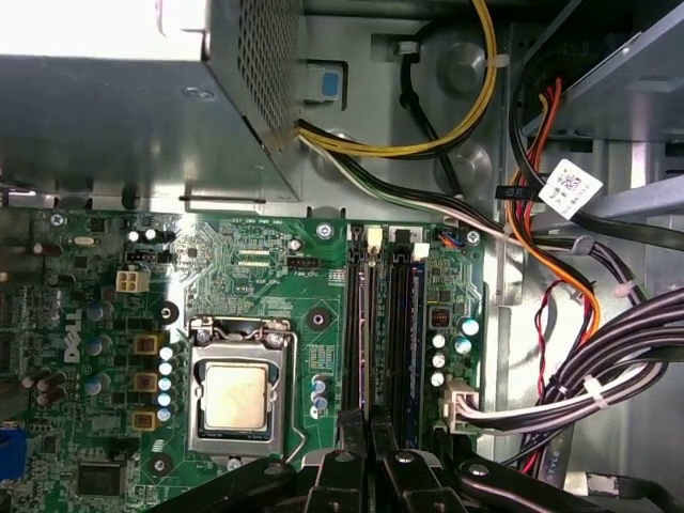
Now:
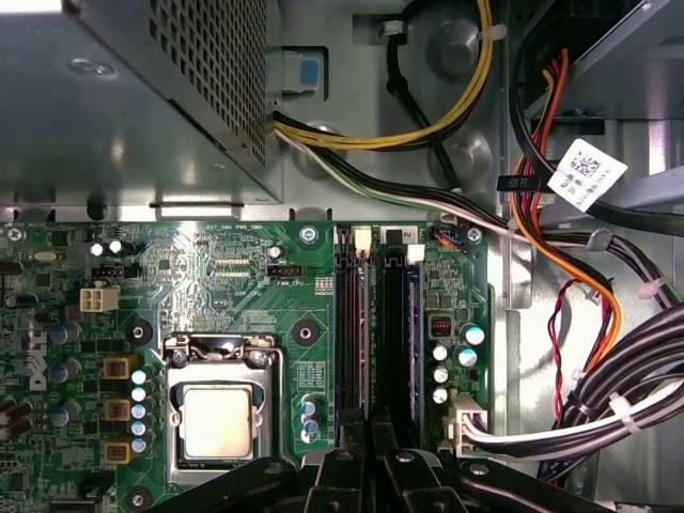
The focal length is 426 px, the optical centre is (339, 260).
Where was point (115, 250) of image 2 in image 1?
[150, 237]
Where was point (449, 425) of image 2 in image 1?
[445, 405]
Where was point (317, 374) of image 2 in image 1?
[327, 357]
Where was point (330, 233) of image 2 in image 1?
[344, 230]
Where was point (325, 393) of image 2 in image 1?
[333, 375]
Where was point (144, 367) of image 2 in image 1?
[170, 344]
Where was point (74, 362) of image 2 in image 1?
[105, 338]
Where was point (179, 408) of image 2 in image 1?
[201, 383]
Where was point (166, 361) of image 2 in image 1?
[191, 340]
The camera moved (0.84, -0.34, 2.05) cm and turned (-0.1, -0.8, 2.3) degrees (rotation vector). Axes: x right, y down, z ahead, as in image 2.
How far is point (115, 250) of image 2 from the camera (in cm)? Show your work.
In image 1: (150, 237)
Lens distortion: small
Without the rotation = (150, 237) rotated by (0.1, 0.8, -2.3) degrees = (156, 244)
Shift in x = 156 - 115 = 41 px
Pixels from centre = 156 - 339 = -183 px
Depth = (focal length * move right - pixels from centre * move ahead) / shift = (426 * 0.84 - (-183) * 2.05) / 41 = (357.84 - (-375.15)) / 41 = 732.99 / 41 = 17.9 cm
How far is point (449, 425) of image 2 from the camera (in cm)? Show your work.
In image 1: (445, 405)
Lens distortion: small
Without the rotation = (445, 405) rotated by (0.1, 0.8, -2.3) degrees = (457, 400)
Shift in y = 400 - 425 = -25 px
Pixels from centre = 400 - 260 = 140 px
Depth = (focal length * move down - pixels from centre * move ahead) / shift = (426 * (-0.34) - 140 * 2.05) / (-25) = (-144.84 - 287) / (-25) = -431.84 / (-25) = 17.3 cm
